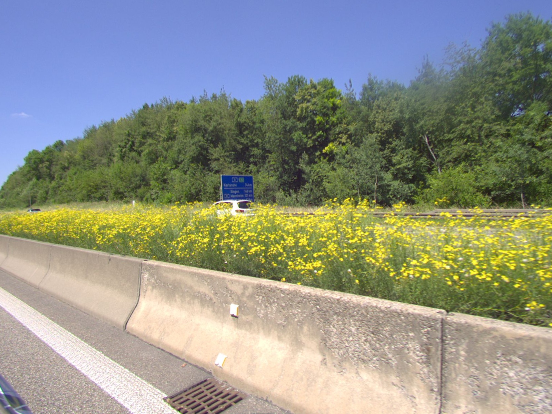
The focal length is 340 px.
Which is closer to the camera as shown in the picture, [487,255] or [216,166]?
[487,255]

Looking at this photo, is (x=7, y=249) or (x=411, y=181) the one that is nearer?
(x=7, y=249)

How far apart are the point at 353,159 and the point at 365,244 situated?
33.3 m

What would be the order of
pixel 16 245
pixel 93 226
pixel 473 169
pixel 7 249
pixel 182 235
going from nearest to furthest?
pixel 182 235, pixel 93 226, pixel 16 245, pixel 7 249, pixel 473 169

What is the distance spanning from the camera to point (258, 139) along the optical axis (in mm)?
54157

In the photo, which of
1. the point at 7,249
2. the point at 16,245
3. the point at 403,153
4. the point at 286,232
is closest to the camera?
the point at 286,232

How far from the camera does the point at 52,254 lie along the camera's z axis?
251 inches

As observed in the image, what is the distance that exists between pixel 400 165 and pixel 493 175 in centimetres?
1025

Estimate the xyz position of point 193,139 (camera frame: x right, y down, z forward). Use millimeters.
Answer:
(-11729, -9312, 48221)

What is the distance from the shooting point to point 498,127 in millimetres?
28127

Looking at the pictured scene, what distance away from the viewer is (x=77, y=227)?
21.4 feet

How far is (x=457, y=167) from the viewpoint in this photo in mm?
29246

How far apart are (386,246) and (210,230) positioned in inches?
87.8

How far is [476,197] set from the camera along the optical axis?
2501cm

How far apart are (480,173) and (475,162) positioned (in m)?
3.08

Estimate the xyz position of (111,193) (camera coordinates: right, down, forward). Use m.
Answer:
(-30.42, -2.37, 62.78)

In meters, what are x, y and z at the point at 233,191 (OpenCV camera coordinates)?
(-4.36, -1.49, 34.90)

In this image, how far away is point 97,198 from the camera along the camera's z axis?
67.7 m

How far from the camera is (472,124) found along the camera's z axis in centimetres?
3079

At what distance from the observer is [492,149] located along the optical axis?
28.8 meters

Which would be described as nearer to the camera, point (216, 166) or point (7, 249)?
point (7, 249)

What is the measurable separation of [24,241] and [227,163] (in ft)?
135

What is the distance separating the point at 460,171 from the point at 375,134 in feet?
44.6
